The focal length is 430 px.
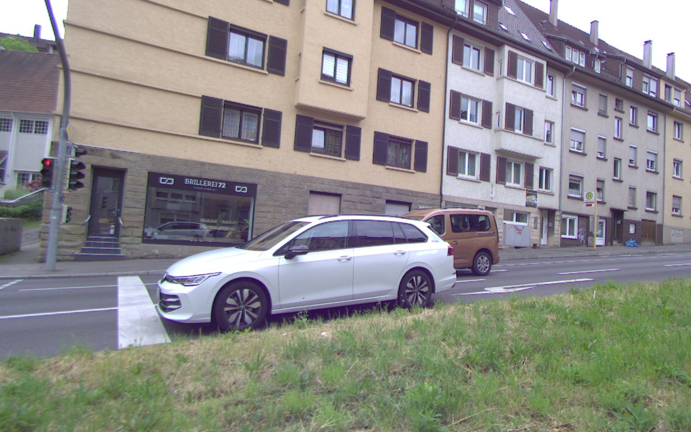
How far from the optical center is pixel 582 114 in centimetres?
2808

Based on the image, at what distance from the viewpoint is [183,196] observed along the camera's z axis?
20.9 meters

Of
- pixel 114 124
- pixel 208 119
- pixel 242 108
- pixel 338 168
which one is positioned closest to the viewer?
pixel 114 124

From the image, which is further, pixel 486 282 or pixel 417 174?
pixel 417 174

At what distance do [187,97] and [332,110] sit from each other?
6.01 m

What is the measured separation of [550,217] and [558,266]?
14963 millimetres

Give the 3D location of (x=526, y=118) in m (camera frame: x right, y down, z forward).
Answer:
(10.75, -5.57, 24.60)

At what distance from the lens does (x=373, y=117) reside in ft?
66.8

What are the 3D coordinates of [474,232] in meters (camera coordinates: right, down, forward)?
(3.53, 0.43, 11.45)

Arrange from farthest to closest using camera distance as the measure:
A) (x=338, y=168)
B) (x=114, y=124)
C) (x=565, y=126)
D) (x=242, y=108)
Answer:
1. (x=565, y=126)
2. (x=338, y=168)
3. (x=242, y=108)
4. (x=114, y=124)

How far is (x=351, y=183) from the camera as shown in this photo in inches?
776

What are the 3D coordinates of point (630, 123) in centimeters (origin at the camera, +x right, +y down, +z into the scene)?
(2168, -676, 3095)

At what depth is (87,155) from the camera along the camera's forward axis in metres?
15.1

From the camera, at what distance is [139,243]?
1580 cm

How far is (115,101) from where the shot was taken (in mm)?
15511

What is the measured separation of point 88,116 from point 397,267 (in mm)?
13552

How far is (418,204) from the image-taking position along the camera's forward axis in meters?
21.7

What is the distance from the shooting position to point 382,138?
67.4 ft

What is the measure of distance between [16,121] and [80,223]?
112ft

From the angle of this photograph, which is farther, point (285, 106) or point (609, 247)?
point (609, 247)

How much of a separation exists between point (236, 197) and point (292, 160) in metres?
2.75

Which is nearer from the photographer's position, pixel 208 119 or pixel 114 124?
pixel 114 124

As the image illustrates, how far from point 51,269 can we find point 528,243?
2319 cm
